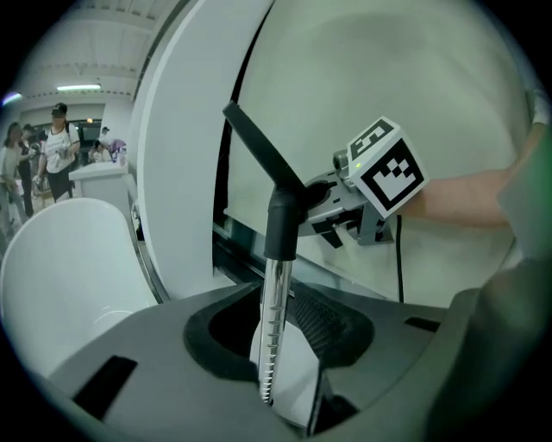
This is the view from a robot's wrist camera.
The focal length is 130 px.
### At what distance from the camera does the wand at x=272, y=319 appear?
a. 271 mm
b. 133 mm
b. 133 mm

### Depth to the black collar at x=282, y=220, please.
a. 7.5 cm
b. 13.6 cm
b. 13.6 cm

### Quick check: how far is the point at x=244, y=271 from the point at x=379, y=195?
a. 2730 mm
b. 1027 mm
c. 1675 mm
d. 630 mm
d. 630 mm

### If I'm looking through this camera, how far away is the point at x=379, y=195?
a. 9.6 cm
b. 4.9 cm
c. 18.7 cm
a. 9.6 cm

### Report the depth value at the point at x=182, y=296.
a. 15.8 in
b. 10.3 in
a. 15.8 in

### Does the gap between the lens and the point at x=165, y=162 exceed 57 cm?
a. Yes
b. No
b. No

